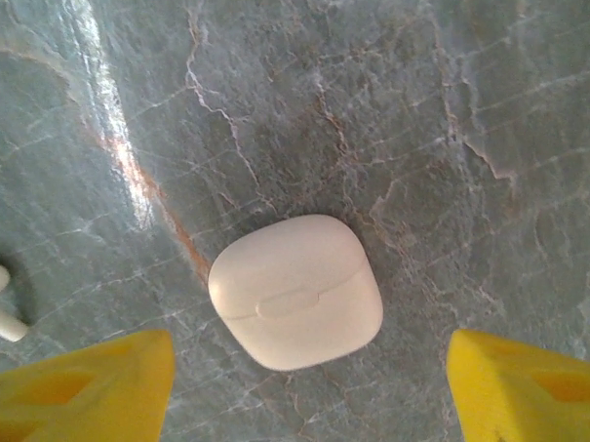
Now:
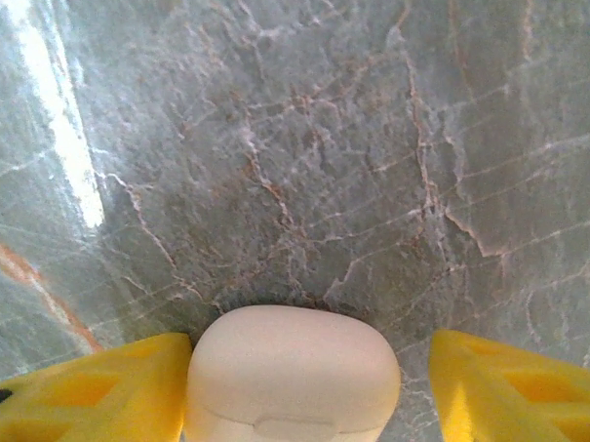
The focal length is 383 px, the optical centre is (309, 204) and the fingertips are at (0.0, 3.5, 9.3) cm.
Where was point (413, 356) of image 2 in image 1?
[441, 269]
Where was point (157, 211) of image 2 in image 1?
[249, 138]
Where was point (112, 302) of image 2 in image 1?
[209, 215]
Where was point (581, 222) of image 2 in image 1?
[574, 149]
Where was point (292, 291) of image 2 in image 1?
[345, 206]
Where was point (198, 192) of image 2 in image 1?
[279, 123]
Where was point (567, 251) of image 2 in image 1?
[564, 174]
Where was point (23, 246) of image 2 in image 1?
[152, 167]
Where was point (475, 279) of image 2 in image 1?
[490, 199]
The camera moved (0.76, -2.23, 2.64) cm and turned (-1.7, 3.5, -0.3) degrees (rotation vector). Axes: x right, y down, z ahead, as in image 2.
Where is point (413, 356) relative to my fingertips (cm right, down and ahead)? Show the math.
Match in image 1: (441, 269)
Lens distortion: small
With the camera's turn undone = (441, 269) rotated by (1.7, -3.5, 0.3) degrees = (414, 257)
Parallax in y = 257 - 356 = -99 px
Pixels from centre = 257 - 204 = 53 px
Depth = (focal length * move down - pixels from centre * move ahead) / parallax = (383 * (-2.23) - 53 * 2.64) / (-99) = (-854.09 - 139.92) / (-99) = -994.01 / (-99) = 10.0 cm
Right of the camera = (x - centre x) * depth / focal length = (413 - 309) * 10.0 / 383 = 2.7 cm
Down from the camera = (y - centre y) * depth / focal length = (356 - 204) * 10.0 / 383 = 4.0 cm
Offset = (right, down, depth) - fingertips = (2.7, 4.0, 10.0) - (0.0, 3.5, 9.3) = (2.7, 0.5, 0.7) cm
Is that point where the fingertips would close? maybe
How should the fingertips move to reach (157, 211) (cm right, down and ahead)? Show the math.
Match in image 1: (249, 138)
Lens distortion: small
With the camera's turn undone = (249, 138) rotated by (1.7, -3.5, 0.3) degrees = (225, 125)
Parallax in y = 125 - 211 = -86 px
Pixels from centre = 125 - 204 = -79 px
Depth = (focal length * move down - pixels from centre * move ahead) / parallax = (383 * (-2.23) - (-79) * 2.64) / (-86) = (-854.09 - (-208.56)) / (-86) = -645.53 / (-86) = 7.5 cm
Right of the camera = (x - centre x) * depth / focal length = (157 - 309) * 7.5 / 383 = -3.0 cm
Down from the camera = (y - centre y) * depth / focal length = (211 - 204) * 7.5 / 383 = 0.1 cm
Offset = (right, down, depth) - fingertips = (-3.0, 0.1, 7.5) - (0.0, 3.5, 9.3) = (-3.0, -3.4, -1.8) cm
Is that point where the fingertips would close? no
